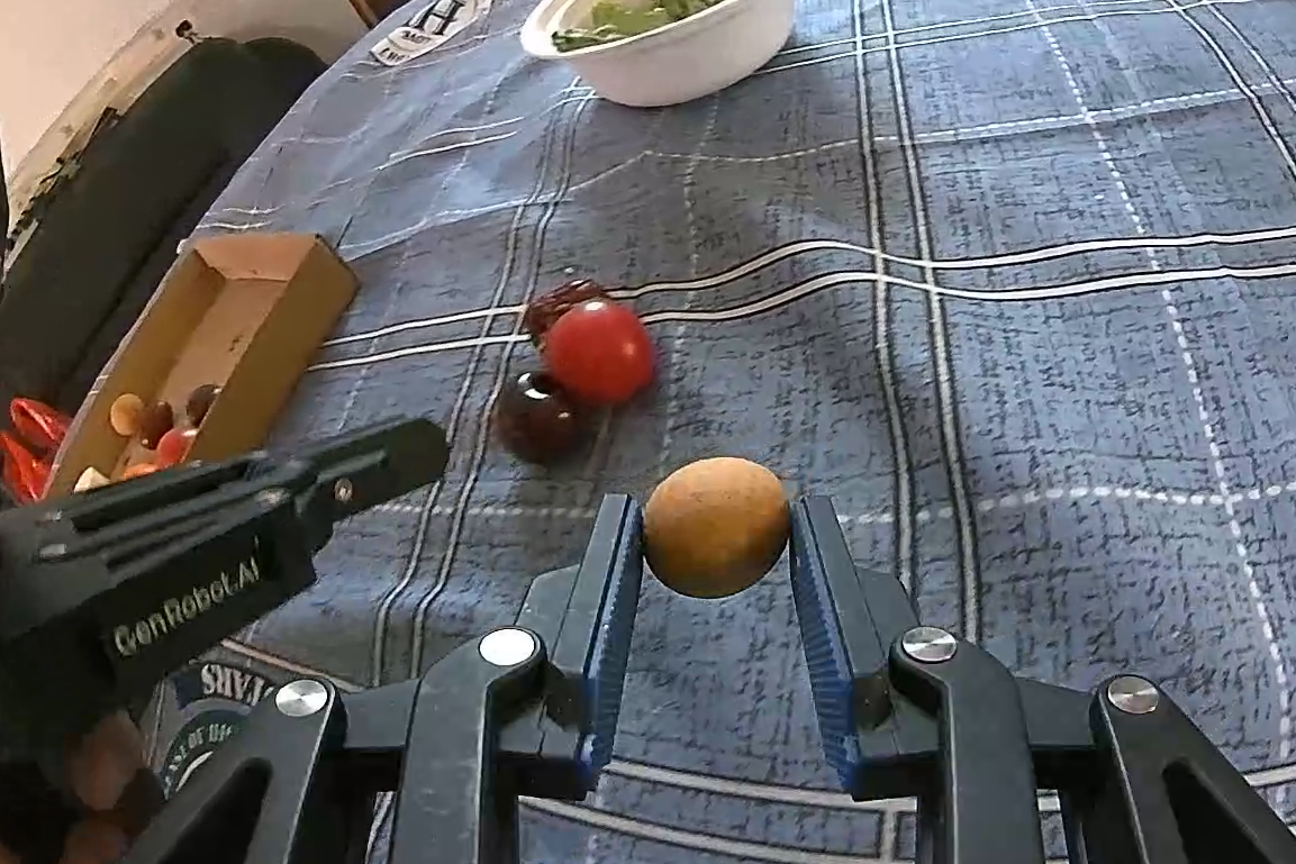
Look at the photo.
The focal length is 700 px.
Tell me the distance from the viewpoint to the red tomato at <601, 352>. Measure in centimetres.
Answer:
20.6 cm
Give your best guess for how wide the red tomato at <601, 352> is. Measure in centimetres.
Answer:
3.3 cm
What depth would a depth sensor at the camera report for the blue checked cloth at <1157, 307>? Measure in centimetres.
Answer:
16.8 cm
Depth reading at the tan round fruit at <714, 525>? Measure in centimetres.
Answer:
11.3 cm
